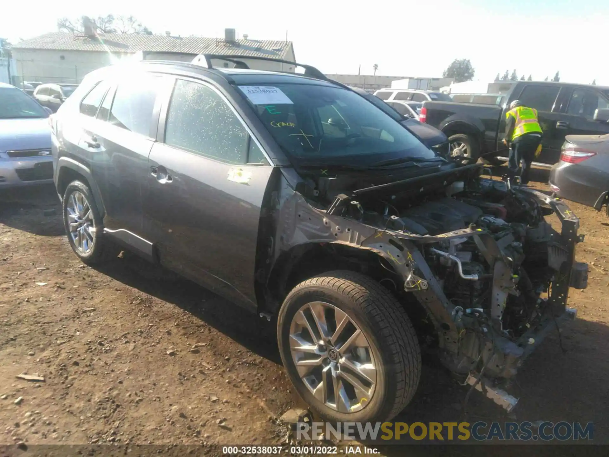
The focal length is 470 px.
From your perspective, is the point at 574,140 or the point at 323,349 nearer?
the point at 323,349

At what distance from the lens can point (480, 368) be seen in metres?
2.37

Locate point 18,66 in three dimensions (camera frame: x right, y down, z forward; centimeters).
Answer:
(-2694, -1527, 4388)

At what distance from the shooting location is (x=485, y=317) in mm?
2410

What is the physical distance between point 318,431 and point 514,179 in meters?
2.55

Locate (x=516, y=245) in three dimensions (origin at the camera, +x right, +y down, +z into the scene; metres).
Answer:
(1.27, 0.10, 2.80)

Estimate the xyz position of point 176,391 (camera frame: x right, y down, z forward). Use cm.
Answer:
(-81, 103, 296)

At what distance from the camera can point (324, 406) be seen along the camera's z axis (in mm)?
2680

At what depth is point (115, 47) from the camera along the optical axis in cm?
4347

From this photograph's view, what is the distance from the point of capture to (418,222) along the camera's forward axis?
2799mm

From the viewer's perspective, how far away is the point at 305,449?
8.37ft

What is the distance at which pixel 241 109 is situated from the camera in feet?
10.3

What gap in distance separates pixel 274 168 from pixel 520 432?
6.99 feet

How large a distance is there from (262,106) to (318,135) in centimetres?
44

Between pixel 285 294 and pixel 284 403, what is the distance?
26.4 inches

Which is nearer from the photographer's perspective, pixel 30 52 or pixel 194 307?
pixel 194 307

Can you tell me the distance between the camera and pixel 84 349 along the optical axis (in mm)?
3354

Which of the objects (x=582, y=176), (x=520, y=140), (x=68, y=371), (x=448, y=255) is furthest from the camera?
(x=520, y=140)

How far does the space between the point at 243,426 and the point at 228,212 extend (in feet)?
4.22

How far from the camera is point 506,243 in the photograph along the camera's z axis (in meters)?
2.77

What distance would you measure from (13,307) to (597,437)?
432 cm

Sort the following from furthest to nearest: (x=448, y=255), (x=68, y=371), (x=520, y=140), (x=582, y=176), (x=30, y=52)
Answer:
(x=30, y=52)
(x=520, y=140)
(x=582, y=176)
(x=68, y=371)
(x=448, y=255)

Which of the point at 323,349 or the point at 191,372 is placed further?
the point at 191,372
